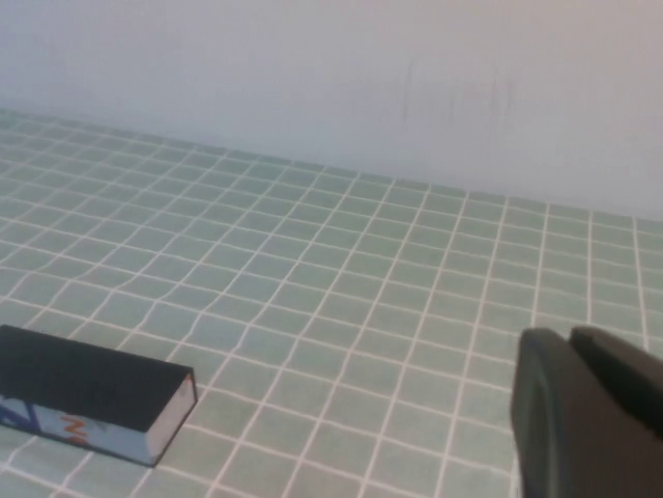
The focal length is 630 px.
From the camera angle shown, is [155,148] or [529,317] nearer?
[529,317]

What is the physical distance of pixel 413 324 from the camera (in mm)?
603

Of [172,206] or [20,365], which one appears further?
[172,206]

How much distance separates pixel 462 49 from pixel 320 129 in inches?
8.10

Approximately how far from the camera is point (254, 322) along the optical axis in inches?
23.81

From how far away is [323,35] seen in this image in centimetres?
75.0

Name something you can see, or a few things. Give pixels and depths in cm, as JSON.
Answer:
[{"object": "case", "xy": [94, 389], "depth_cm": 45.4}]

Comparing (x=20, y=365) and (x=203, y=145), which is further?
(x=203, y=145)

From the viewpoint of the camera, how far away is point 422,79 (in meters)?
0.739

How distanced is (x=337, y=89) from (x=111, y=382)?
18.53 inches

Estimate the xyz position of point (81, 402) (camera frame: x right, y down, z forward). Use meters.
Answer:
(-0.174, 0.098, 0.446)

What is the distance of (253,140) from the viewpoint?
0.863 meters

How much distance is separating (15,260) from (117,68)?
330mm

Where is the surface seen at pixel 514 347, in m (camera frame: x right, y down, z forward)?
(0.169, 0.077, 0.576)

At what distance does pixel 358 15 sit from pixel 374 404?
450 millimetres

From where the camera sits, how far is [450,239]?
2.410ft

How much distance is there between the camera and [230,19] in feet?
2.559

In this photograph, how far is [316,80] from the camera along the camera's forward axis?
78.4 centimetres
